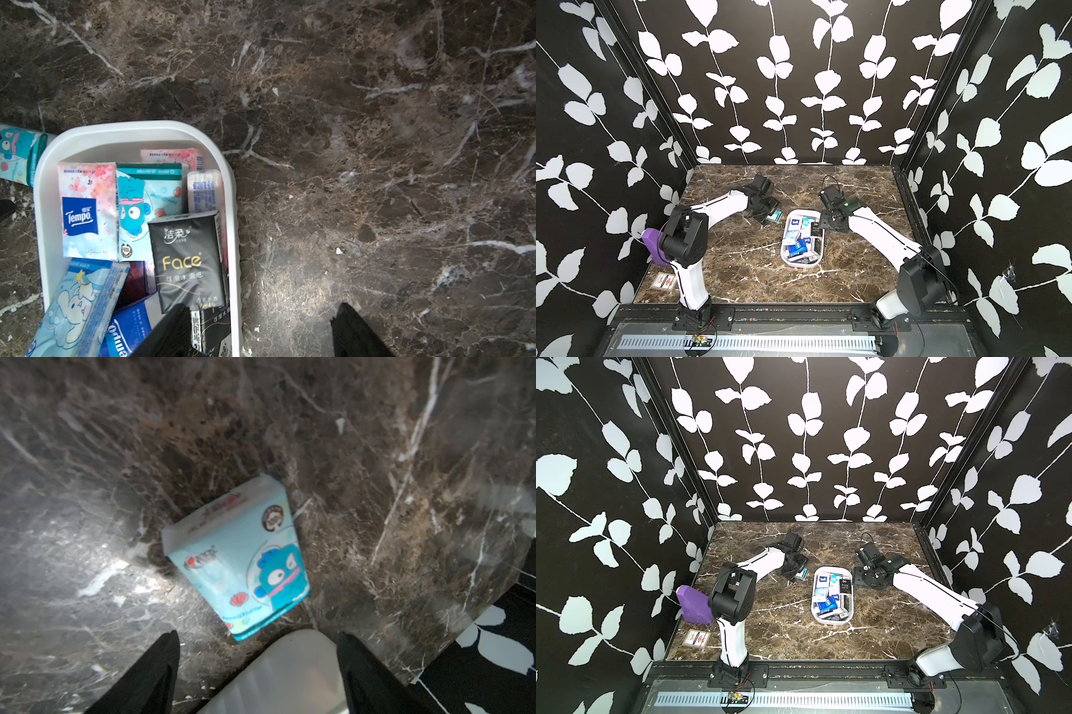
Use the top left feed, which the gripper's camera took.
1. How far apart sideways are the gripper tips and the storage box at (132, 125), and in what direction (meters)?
Left: 0.096 m
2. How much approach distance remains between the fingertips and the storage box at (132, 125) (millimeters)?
101 mm
